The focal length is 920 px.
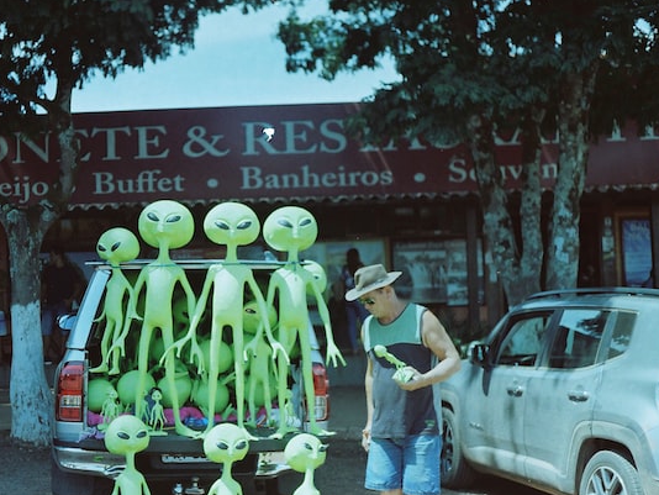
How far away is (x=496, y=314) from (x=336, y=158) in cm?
364

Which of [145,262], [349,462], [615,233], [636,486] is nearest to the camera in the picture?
[636,486]

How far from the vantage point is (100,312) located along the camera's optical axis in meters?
6.34

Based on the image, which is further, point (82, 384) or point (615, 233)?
point (615, 233)

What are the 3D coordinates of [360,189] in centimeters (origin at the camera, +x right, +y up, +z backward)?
(45, 82, -1306)

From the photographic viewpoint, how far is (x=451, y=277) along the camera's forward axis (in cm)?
1497

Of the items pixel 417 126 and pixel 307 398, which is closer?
pixel 307 398

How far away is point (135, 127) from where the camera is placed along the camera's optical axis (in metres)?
13.2

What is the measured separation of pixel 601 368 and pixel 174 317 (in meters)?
2.78

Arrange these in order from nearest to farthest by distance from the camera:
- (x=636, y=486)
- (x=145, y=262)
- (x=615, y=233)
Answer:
(x=636, y=486)
(x=145, y=262)
(x=615, y=233)

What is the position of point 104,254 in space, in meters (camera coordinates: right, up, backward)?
(-1.41, -0.05, -5.78)

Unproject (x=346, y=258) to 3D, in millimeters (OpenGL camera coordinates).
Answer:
(270, -180, -14928)

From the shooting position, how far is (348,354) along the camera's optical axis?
47.9 ft

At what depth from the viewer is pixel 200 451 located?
557 centimetres

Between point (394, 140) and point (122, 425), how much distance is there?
650cm

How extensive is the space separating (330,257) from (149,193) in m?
3.35

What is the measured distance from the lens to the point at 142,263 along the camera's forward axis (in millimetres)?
5992

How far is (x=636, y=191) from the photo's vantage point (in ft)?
43.9

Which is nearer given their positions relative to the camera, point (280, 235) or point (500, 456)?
point (280, 235)

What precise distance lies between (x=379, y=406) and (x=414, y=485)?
47 centimetres

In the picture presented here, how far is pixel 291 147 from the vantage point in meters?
13.2

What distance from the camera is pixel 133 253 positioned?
5.81 meters

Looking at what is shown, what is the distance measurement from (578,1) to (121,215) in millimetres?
7798
